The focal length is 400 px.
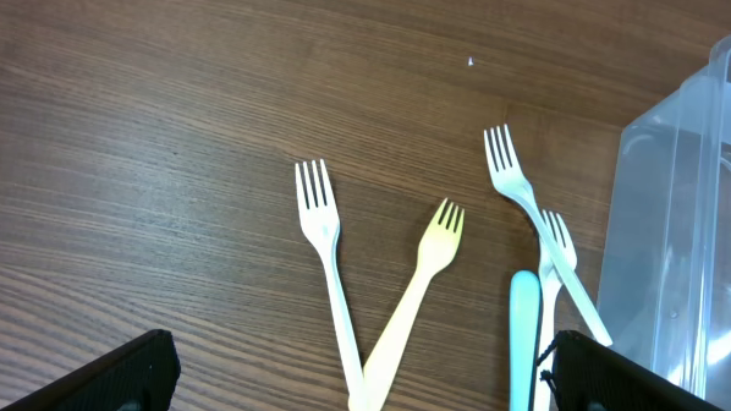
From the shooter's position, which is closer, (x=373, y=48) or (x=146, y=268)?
(x=146, y=268)

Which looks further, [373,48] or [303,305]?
[373,48]

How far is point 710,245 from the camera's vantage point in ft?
0.668

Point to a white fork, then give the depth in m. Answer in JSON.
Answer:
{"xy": [324, 246], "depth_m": 0.268}

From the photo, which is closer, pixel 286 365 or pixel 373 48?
pixel 286 365

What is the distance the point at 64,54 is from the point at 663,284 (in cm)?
42.6

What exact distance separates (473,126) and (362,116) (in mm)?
88

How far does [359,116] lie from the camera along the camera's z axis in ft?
0.991

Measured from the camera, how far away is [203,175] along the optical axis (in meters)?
0.277

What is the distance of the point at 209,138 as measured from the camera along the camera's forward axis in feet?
0.931

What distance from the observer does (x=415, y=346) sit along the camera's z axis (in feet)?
0.872

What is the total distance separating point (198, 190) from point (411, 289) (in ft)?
0.530

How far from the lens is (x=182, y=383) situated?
9.61 inches

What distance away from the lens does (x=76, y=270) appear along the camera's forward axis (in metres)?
0.252

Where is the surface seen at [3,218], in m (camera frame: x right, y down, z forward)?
(-0.234, 0.008, 0.255)

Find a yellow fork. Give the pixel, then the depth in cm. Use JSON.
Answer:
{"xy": [422, 275], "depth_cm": 27.4}

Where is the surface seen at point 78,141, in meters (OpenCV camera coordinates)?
(-0.198, -0.044, 0.272)

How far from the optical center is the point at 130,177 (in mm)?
271

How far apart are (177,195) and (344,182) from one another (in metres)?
0.115
